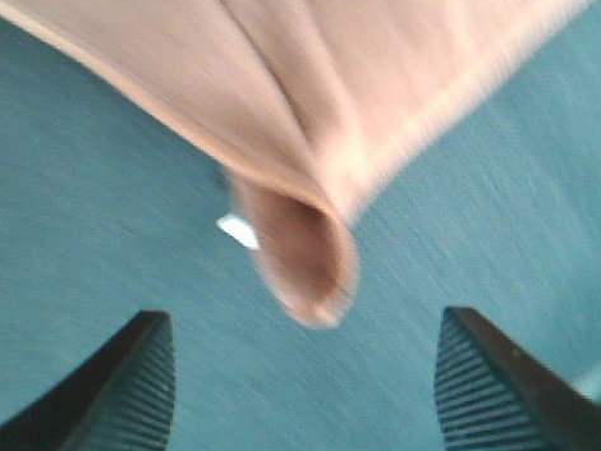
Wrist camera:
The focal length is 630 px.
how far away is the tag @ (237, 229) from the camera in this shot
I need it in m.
0.236 metres or so.
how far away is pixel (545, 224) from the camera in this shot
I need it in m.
0.251 metres or so.
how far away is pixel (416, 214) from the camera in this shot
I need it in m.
0.242 metres or so.
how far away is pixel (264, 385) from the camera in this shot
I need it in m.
0.270 metres or so.
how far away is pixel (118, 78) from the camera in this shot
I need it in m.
0.204 metres or so.
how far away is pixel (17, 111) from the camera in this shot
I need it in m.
0.207 metres or so.
